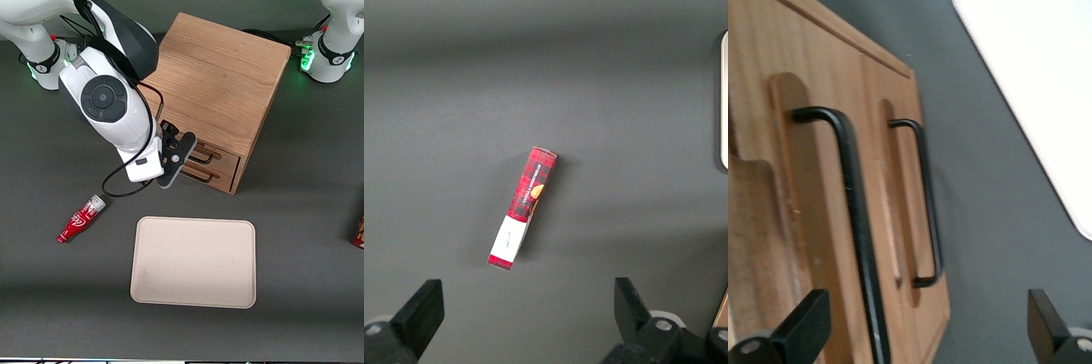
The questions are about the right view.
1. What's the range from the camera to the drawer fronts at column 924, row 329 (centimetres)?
About 36.8 centimetres from the camera.
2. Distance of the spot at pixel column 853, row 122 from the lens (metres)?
It's 0.263 metres away.
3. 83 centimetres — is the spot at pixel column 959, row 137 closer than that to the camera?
yes
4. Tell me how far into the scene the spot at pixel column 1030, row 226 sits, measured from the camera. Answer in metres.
About 0.427 metres from the camera.
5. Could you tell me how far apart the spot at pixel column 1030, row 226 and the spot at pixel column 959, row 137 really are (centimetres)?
approx 15.0 centimetres
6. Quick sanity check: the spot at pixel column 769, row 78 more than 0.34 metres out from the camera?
no
